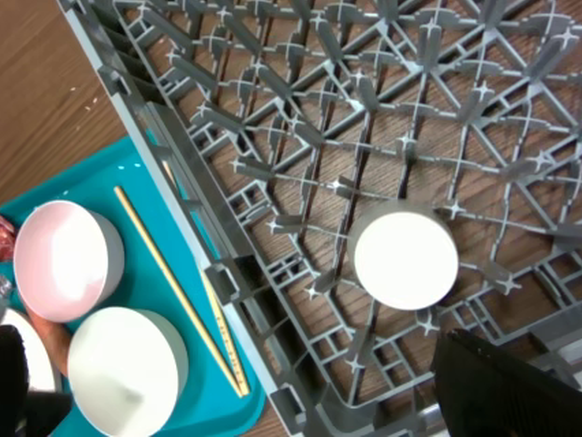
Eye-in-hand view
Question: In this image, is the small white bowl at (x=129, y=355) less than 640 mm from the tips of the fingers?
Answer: Yes

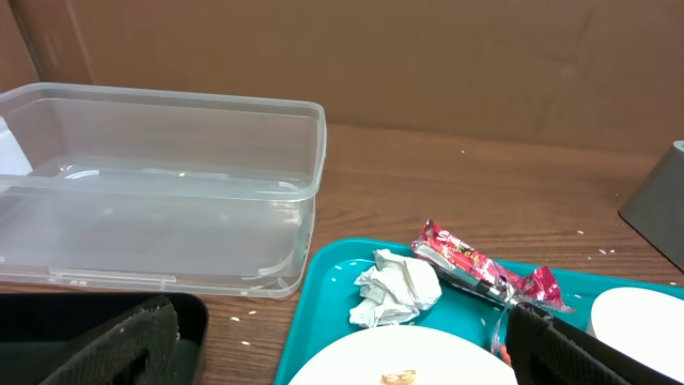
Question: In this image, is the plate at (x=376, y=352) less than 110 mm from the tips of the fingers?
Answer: No

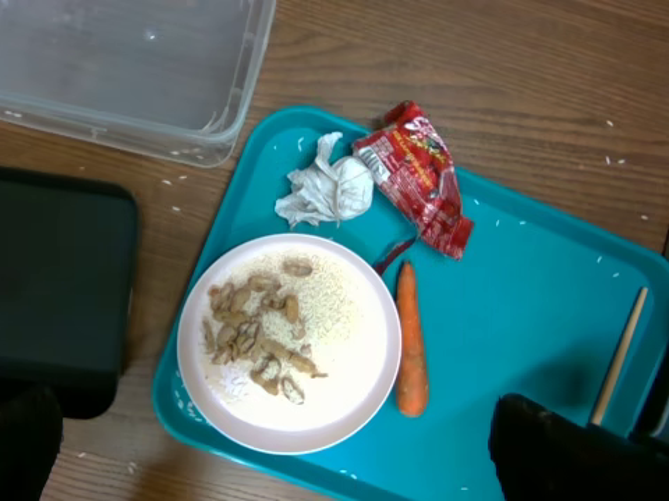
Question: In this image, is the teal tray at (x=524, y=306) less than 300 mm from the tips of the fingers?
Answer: No

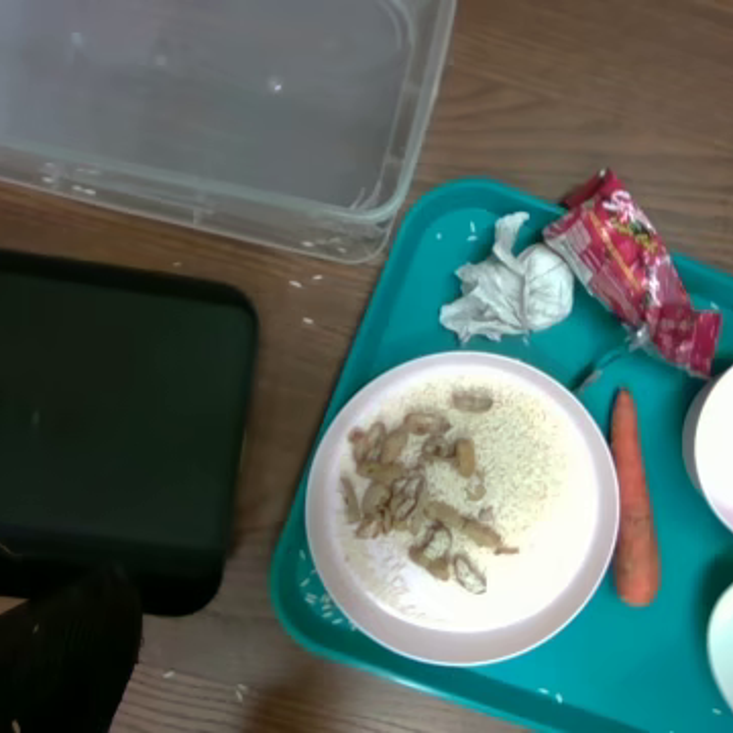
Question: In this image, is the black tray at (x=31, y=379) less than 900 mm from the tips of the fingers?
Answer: Yes

